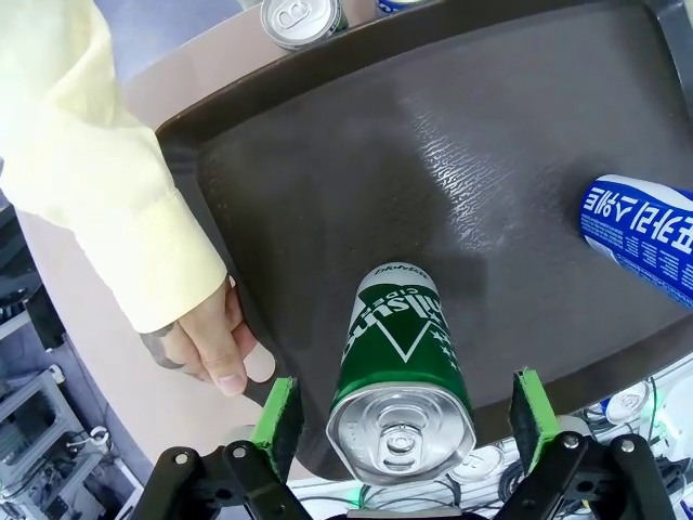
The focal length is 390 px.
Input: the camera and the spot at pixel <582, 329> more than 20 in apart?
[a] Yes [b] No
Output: b
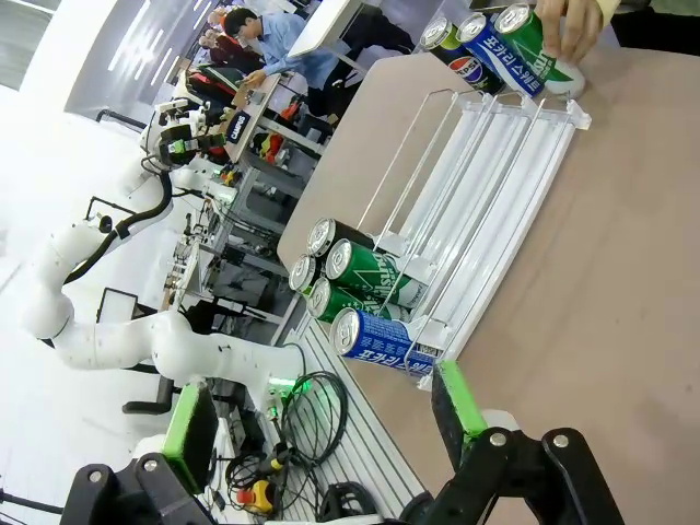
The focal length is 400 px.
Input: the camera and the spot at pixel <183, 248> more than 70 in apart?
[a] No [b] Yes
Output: b
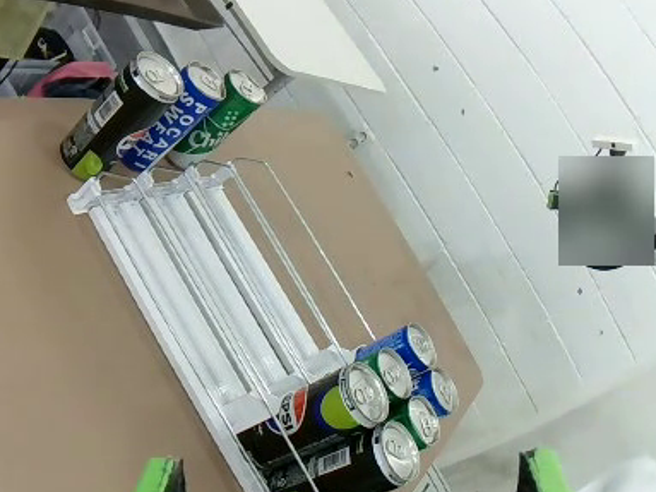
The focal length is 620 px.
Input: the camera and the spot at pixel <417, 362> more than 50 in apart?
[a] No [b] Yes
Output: a
